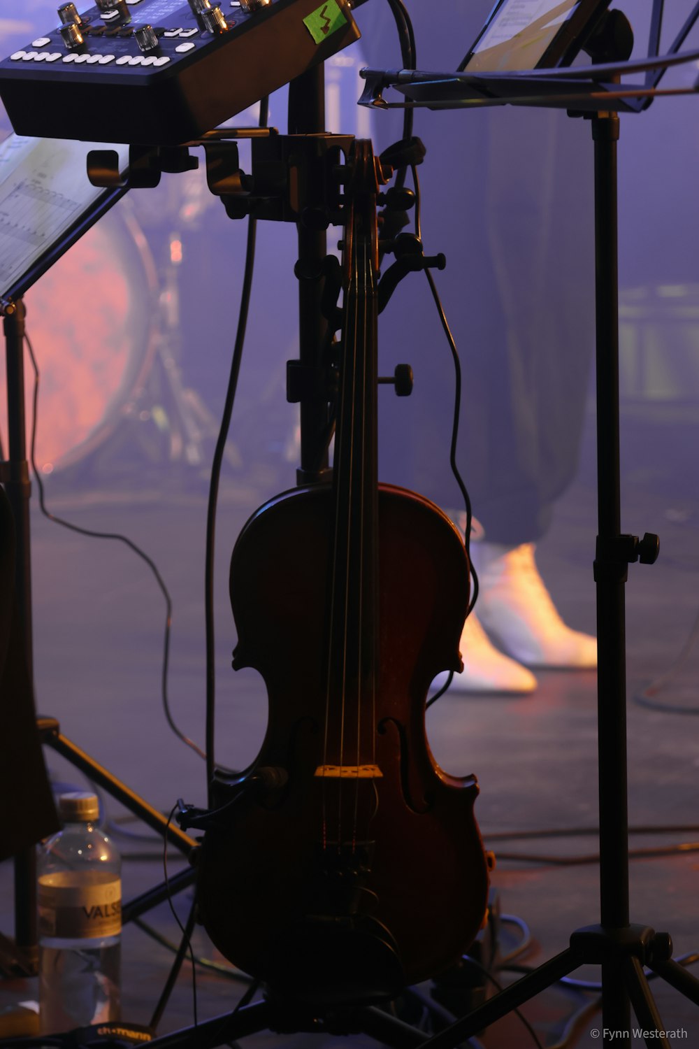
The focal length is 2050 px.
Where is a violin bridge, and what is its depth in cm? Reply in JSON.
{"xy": [349, 771], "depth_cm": 134.0}
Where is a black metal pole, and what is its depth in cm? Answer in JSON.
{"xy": [611, 573], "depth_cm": 135.6}
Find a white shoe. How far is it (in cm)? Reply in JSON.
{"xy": [525, 610], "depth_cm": 282.3}
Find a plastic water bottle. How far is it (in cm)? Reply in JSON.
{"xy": [77, 920], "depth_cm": 162.6}
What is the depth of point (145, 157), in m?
1.423
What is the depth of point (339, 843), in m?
1.334
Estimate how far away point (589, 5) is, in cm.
125.4
